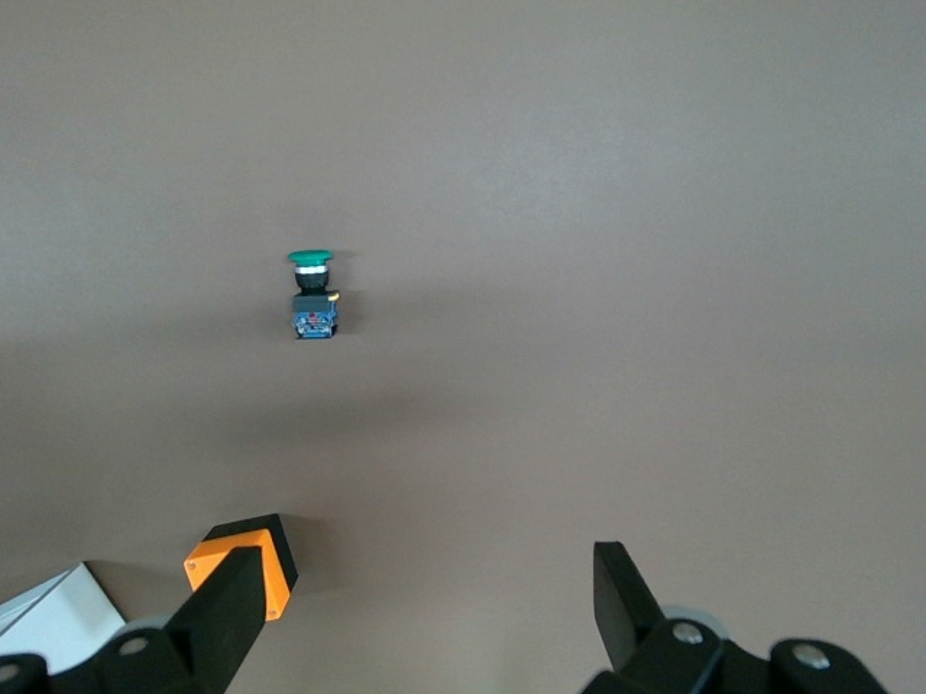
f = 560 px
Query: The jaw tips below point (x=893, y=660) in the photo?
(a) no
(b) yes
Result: a
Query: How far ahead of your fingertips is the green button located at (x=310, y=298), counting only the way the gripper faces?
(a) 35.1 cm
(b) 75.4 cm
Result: a
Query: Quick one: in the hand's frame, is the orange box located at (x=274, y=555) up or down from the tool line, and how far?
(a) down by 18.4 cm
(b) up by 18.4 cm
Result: a
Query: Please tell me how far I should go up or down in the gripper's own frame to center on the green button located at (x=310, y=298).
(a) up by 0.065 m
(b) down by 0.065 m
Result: a
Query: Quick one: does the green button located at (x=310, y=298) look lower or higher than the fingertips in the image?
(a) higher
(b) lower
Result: a
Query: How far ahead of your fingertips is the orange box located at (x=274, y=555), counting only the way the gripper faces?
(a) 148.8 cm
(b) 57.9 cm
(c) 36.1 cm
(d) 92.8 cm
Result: c
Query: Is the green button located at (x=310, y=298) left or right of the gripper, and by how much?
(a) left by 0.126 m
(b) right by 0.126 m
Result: a
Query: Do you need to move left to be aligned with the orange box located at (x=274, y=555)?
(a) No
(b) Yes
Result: b
